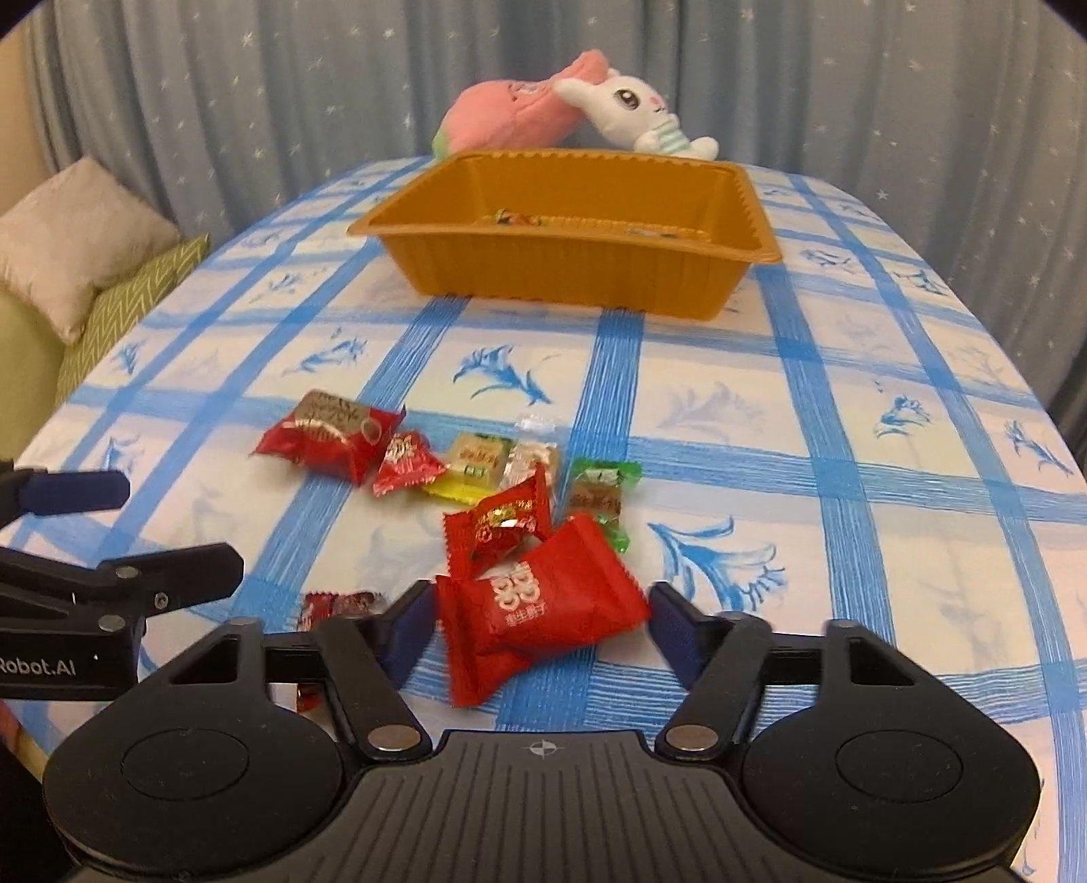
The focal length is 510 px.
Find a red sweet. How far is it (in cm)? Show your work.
Pixel: (481, 534)
Opposite edges: (447, 553), (549, 497)
Apparent size = √((549 - 447)² + (553 - 497)²) = 116 px
Actual size ≈ 4.3 cm
Distance = focal length · actual size / apparent size = 510 · 4.3 / 116 = 18.9 cm
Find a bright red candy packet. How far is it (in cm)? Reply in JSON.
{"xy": [337, 437], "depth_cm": 20.9}
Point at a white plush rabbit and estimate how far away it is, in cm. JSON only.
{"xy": [624, 109], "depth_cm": 43.7}
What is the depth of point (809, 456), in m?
0.22
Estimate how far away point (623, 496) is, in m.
0.21
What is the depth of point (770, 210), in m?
0.47
